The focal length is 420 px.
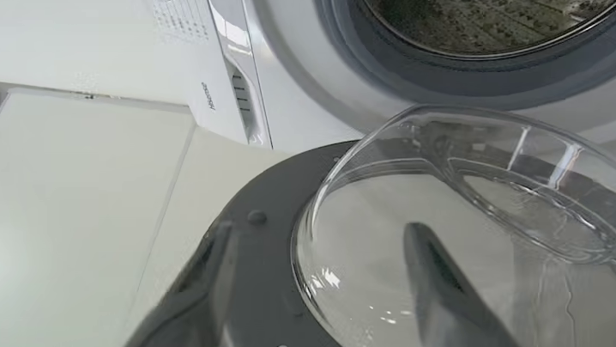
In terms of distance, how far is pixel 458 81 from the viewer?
0.534 meters

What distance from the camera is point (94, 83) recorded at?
169.4 cm

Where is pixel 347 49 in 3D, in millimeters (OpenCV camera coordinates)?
(44, -141, 496)

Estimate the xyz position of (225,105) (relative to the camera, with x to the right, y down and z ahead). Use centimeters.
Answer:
(-11.6, -9.5, 60.4)

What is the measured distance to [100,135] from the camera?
66.12 inches

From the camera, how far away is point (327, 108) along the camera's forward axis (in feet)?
1.854

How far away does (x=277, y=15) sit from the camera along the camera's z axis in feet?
1.531

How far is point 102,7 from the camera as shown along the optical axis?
1.332 meters

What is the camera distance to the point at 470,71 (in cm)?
54.1

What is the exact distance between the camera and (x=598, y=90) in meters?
0.468

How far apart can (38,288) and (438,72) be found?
1.468 metres

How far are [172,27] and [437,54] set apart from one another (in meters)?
0.326

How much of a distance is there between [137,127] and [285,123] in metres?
1.260

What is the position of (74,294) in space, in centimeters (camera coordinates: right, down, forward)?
(-78.1, 40.1, 138.6)

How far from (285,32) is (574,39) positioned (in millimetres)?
327

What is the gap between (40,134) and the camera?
5.614ft

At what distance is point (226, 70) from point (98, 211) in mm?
1199
